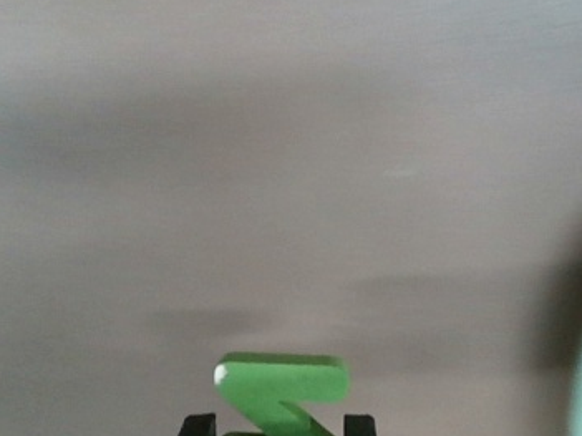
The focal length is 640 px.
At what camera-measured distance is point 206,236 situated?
20.5cm

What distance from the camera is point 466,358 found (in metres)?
0.211

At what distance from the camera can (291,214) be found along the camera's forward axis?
0.202 meters

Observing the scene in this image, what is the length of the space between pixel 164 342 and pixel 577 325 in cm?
13.6

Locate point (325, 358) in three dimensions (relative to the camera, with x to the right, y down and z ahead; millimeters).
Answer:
(8, 33, 151)

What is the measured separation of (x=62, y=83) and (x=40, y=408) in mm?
111

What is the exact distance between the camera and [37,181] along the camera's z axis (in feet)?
0.665

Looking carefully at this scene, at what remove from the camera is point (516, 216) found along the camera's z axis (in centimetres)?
19.8

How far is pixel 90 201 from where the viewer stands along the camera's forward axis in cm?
20.4

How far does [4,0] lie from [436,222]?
145 mm

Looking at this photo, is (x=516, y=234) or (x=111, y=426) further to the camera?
(x=111, y=426)

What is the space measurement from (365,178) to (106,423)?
0.123m

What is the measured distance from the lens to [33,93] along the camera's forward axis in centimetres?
19.6

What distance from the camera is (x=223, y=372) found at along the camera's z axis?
0.487ft

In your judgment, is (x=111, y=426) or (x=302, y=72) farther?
(x=111, y=426)

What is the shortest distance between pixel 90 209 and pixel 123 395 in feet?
0.215

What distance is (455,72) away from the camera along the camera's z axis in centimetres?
18.8

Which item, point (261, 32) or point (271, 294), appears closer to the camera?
point (261, 32)

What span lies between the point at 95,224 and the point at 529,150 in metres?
0.137

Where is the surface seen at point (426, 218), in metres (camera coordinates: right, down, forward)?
(0.043, 0.000, 0.200)

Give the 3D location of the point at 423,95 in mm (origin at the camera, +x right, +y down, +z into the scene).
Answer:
(40, -37, 191)
